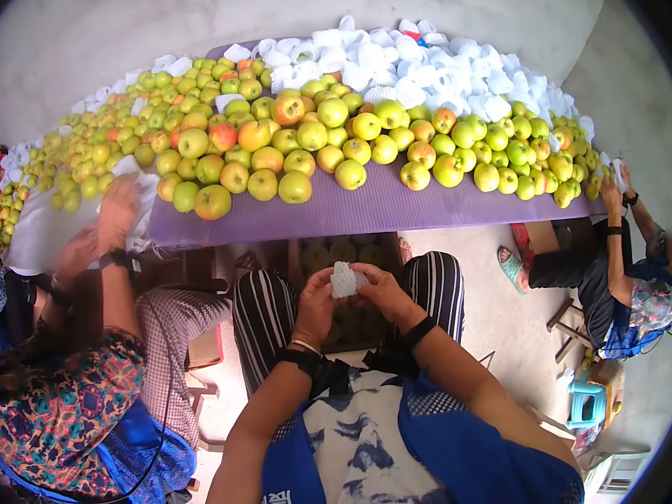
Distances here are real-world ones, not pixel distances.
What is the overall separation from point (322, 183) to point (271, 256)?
0.44 metres

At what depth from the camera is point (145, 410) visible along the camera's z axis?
1.125 ft

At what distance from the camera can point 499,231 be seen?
3.409 feet

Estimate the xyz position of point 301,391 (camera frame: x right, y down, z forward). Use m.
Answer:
(-0.050, 0.216, 0.356)

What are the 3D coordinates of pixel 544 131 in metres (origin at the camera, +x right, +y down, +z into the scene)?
(0.624, -0.347, 0.508)

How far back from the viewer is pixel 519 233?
966 millimetres

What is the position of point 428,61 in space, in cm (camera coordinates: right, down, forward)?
(27.8, -54.5, 55.6)

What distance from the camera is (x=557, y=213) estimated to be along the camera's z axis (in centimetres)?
55.3

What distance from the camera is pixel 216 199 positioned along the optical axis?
44.2cm

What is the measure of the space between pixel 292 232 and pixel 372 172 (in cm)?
21.4

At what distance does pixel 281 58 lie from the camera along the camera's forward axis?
1.865 ft

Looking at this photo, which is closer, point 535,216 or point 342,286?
point 342,286

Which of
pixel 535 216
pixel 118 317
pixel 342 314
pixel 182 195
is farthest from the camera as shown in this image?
pixel 342 314

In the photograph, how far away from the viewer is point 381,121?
0.49 metres

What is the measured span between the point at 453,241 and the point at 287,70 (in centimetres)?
87.2

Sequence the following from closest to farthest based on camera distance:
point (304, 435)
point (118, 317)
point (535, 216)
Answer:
1. point (304, 435)
2. point (118, 317)
3. point (535, 216)

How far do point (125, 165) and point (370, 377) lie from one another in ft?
2.22

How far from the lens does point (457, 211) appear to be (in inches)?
20.81

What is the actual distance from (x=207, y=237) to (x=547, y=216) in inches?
34.25

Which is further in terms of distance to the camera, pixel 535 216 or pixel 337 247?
pixel 337 247

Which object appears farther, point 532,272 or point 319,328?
point 532,272

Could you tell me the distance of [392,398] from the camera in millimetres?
318

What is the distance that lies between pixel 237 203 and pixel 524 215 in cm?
70.8
